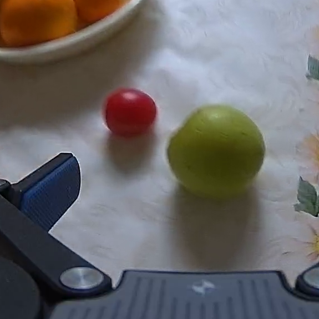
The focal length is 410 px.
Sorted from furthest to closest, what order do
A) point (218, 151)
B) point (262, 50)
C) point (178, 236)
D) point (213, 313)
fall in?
point (262, 50) → point (178, 236) → point (218, 151) → point (213, 313)

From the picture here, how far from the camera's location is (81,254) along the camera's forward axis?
0.227m

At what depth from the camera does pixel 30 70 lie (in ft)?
0.956

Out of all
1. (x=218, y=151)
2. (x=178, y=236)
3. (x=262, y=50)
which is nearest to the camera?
(x=218, y=151)

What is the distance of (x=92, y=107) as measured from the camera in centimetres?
27.1

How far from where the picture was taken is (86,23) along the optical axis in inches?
11.13

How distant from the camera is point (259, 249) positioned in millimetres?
218

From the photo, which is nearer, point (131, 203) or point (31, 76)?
point (131, 203)

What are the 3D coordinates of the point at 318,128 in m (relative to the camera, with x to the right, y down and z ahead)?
(0.099, -0.017, 0.247)

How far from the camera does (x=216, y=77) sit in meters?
0.273

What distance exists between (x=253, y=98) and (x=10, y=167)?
16.4cm

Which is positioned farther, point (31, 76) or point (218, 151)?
point (31, 76)

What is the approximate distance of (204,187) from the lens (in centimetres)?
21.4

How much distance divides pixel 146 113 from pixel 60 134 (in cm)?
6.1

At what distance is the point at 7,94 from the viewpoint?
283mm

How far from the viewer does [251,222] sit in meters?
0.226

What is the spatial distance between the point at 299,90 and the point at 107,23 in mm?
135

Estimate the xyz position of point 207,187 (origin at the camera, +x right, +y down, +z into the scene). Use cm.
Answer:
(2.4, 1.5, 21.3)

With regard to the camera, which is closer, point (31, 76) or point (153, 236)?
point (153, 236)

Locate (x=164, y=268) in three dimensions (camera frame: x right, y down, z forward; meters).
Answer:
(0.001, 0.059, 0.220)

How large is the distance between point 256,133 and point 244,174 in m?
0.021

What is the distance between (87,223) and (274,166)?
0.114 m

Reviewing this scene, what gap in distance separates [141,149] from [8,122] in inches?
3.77
